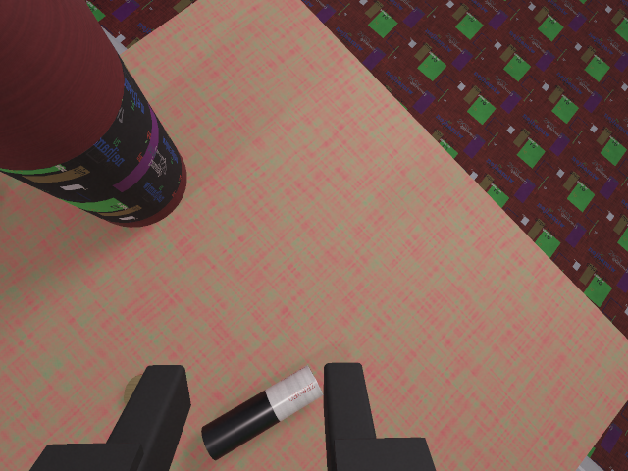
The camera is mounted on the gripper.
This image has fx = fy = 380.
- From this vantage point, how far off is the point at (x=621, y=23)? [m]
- Roughly 1.21 m.
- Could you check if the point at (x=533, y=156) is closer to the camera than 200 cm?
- Yes.
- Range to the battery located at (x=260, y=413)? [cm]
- Roughly 20 cm.
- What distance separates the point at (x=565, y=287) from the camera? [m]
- Roughly 0.25 m.
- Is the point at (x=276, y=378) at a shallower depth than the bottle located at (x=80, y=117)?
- No.
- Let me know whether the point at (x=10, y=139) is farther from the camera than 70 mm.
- Yes.
